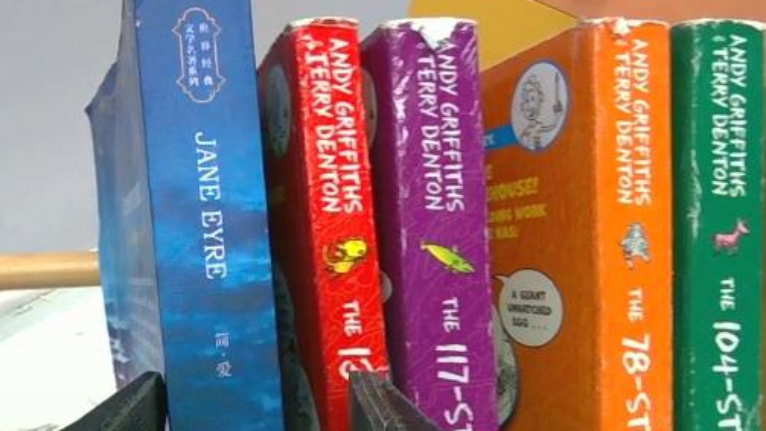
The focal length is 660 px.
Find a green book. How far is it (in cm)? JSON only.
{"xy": [719, 44], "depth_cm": 16.0}
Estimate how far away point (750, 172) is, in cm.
16.3
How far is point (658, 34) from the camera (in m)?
0.157
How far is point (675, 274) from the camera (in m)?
0.166
